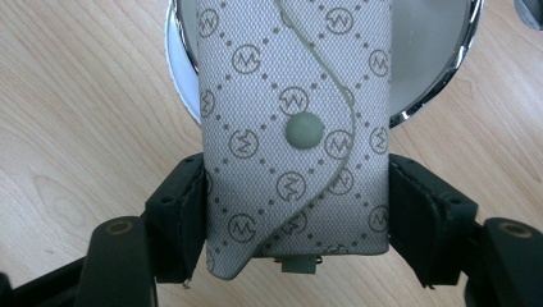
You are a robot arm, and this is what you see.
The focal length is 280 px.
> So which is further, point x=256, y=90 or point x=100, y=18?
point x=100, y=18
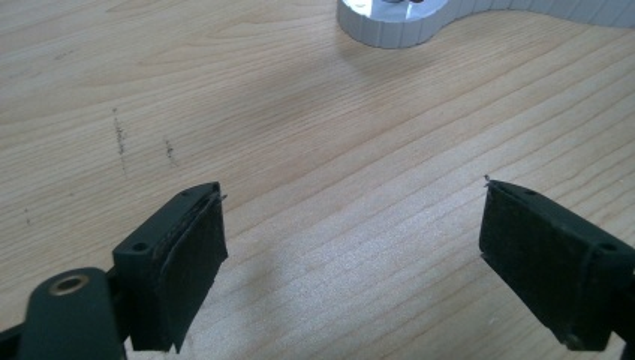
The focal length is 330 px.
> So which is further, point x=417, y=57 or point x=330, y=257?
point x=417, y=57
